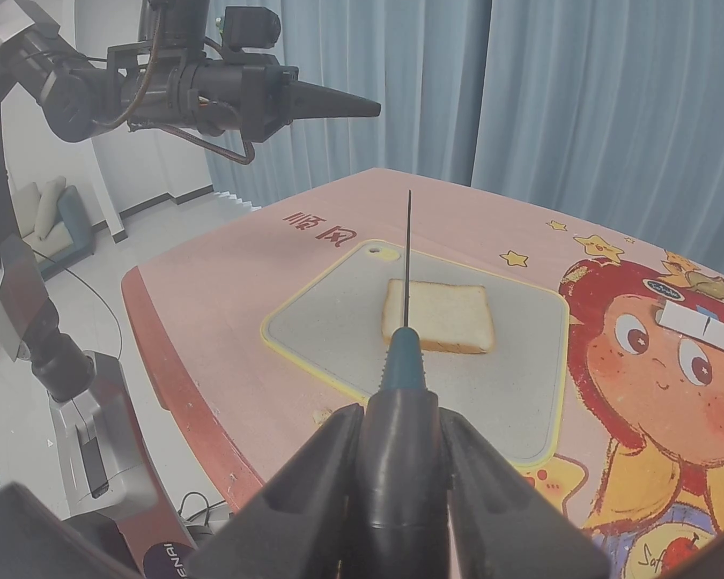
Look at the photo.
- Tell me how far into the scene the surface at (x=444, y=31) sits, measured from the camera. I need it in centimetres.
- 71.2 centimetres
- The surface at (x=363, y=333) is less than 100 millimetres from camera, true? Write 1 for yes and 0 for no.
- 0
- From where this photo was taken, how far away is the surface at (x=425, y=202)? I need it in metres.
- 0.471 metres
